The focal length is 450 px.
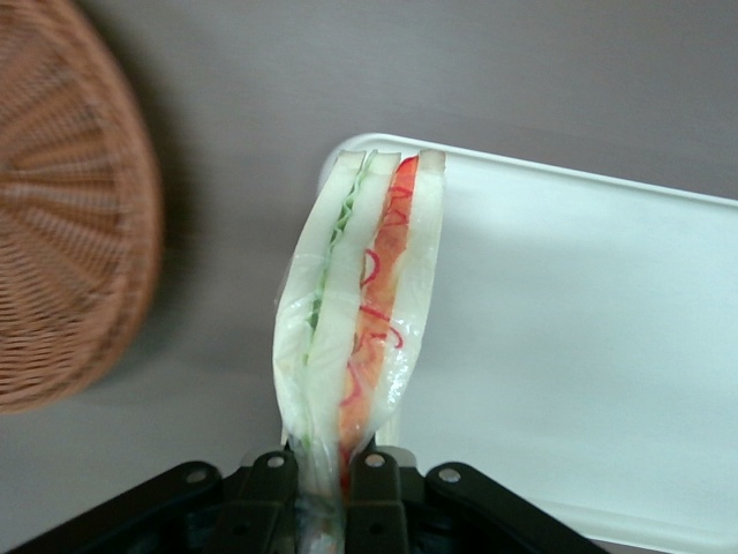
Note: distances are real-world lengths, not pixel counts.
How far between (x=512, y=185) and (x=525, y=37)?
0.276 ft

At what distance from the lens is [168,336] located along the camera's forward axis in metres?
0.327

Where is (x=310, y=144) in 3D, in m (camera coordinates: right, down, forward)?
(-0.039, -0.087, 0.282)

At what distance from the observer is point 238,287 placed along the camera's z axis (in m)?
0.312

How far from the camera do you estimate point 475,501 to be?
0.325ft

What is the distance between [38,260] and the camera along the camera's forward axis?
300 mm

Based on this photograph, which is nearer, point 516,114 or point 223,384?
point 516,114

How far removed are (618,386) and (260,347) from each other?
25.9cm

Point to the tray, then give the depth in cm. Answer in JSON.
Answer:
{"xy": [577, 335], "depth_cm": 30.8}

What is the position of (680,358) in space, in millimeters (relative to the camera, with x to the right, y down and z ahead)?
(214, 52, 308)

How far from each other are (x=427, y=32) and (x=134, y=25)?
0.575 feet

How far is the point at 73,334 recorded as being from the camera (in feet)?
1.002

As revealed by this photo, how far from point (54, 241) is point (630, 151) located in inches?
14.70

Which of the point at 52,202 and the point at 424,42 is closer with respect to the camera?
the point at 424,42

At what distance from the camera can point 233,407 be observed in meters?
0.342

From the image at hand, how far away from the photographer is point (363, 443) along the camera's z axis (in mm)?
129

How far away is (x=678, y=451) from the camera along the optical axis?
1.082 ft
